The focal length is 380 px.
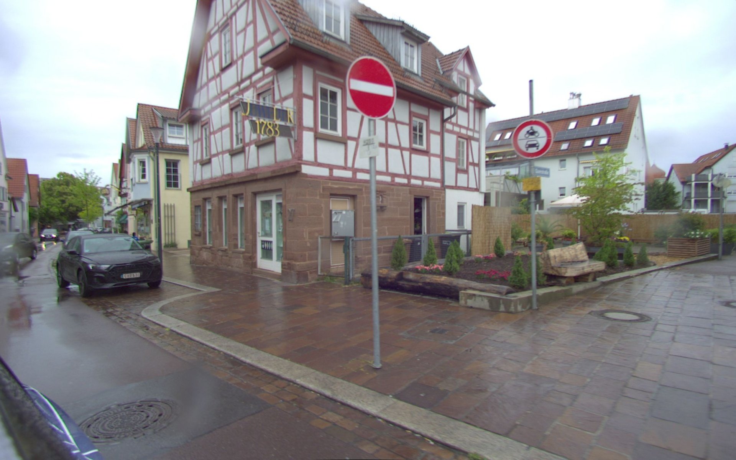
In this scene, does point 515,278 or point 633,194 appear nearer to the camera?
point 515,278

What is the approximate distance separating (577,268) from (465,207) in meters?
10.4

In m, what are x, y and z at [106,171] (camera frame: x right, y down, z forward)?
(-45.95, -9.97, 68.80)

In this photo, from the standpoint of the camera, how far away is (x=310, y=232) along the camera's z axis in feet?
31.7

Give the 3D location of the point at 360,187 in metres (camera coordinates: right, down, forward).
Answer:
(-0.04, -1.13, 10.81)

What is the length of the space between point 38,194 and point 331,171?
85036 mm

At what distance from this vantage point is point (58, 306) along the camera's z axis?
26.1 feet

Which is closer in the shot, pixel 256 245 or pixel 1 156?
pixel 256 245

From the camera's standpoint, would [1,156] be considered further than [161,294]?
Yes

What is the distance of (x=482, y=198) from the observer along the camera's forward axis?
725 inches

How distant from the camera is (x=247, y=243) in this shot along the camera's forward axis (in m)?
11.5

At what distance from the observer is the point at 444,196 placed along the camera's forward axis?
45.3ft

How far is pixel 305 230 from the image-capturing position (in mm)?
9531

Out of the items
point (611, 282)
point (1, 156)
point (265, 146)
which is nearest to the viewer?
point (611, 282)

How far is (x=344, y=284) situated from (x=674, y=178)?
88.5m

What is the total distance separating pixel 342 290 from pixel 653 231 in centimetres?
2388

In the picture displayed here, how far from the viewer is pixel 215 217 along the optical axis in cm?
1362

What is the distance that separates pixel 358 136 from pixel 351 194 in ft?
22.2

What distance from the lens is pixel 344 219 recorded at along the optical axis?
10437mm

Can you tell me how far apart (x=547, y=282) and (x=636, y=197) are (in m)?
9.32

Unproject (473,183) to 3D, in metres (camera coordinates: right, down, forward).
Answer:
(5.18, -2.03, 17.81)

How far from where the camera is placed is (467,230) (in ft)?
49.4

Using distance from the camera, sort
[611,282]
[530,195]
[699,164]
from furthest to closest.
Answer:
[699,164], [530,195], [611,282]
